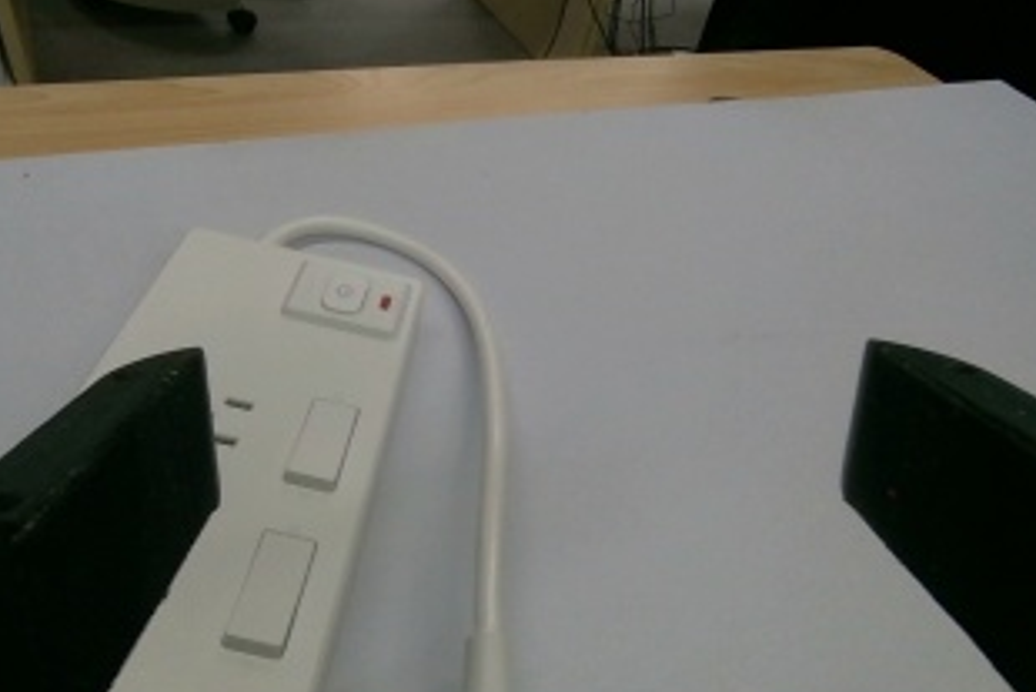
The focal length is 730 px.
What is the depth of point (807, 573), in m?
0.23
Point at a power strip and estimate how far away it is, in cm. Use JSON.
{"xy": [299, 319], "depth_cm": 23.4}
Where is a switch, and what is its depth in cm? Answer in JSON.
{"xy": [265, 610], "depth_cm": 16.8}
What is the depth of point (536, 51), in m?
1.73
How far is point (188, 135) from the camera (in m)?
0.37
